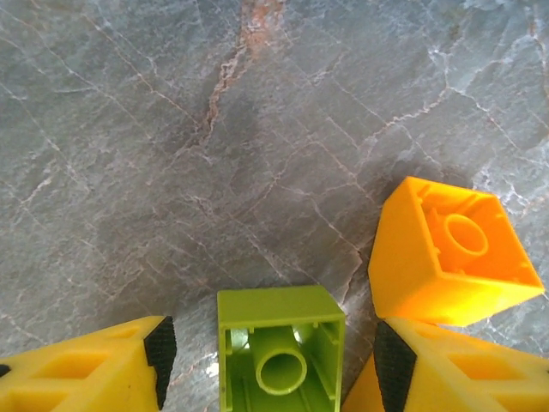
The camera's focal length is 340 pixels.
Prompt: To tow the green brick at x=279, y=348 over to the orange brick at x=450, y=252, which way should the robot drag it, left or right? Format: JSON
Response: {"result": "right"}

Prompt: Looking from the bottom of the picture upward, is the green brick at x=279, y=348 seen later than the orange brick at x=450, y=252? Format: JSON
Response: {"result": "no"}

Prompt: For a narrow frame that holds only half the photo, right or left, which half should go in so the orange brick at x=450, y=252 is included? Format: JSON
Response: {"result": "right"}

